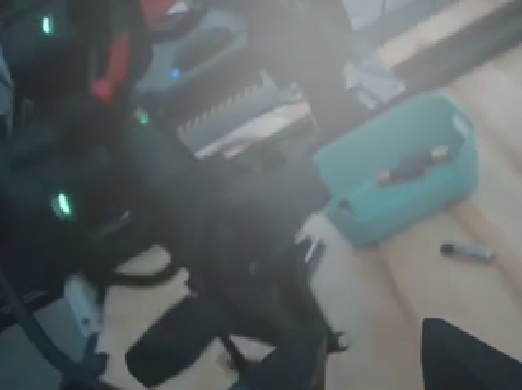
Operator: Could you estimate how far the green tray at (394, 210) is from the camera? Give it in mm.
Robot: 419 mm
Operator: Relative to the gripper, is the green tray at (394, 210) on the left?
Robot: no
